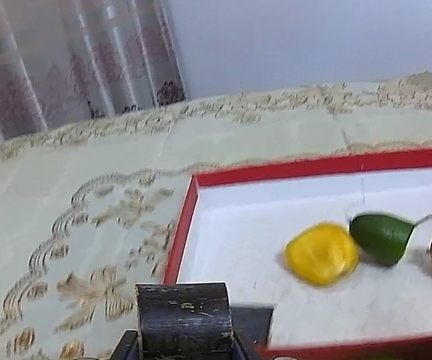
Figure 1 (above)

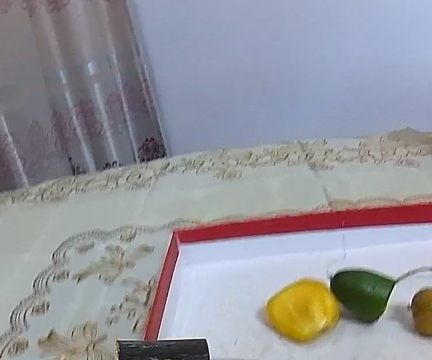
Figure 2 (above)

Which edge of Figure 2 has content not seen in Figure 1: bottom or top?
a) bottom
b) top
b) top
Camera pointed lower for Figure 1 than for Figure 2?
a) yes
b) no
a) yes
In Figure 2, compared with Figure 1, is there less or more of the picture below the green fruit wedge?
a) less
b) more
a) less
